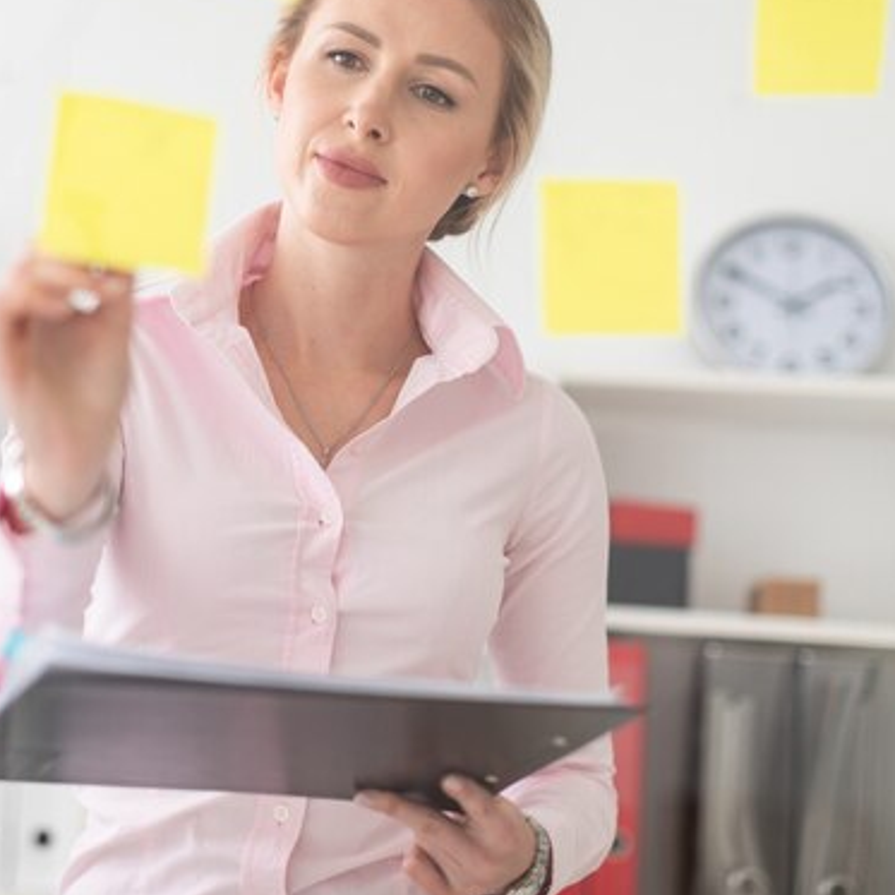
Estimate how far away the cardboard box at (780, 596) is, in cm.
234.0
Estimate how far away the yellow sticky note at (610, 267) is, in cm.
129.2
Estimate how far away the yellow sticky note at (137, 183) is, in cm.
106.6
